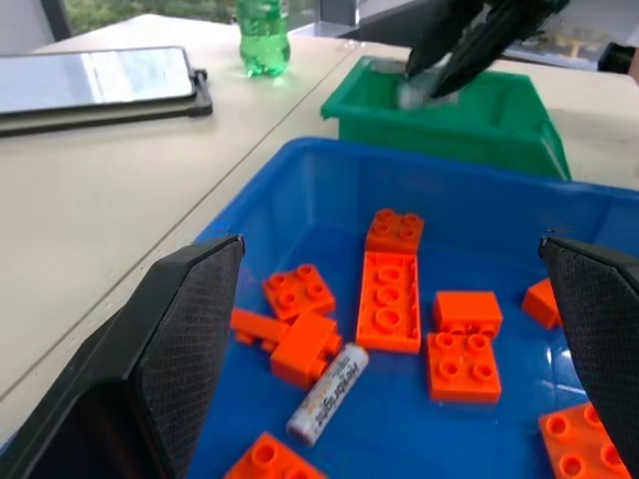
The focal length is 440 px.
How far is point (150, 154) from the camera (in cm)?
37.6
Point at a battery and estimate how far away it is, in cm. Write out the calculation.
Position in the image: (312, 417)
Opposite edges: (296, 440), (358, 346)
Span in the image = √((358 − 296)² + (440 − 346)²) = 113 px
Real span ≈ 4.7 cm
Depth = focal length × real span ÷ span in the image = 440 × 4.7 ÷ 113 = 18.3 cm
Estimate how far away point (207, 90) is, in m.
0.47
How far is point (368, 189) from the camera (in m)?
0.28
